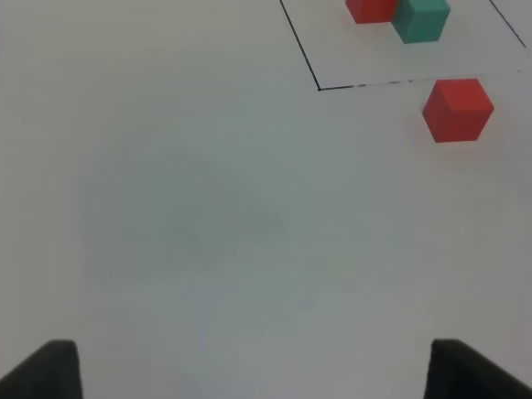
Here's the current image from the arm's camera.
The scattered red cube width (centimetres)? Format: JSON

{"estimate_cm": 5.9}

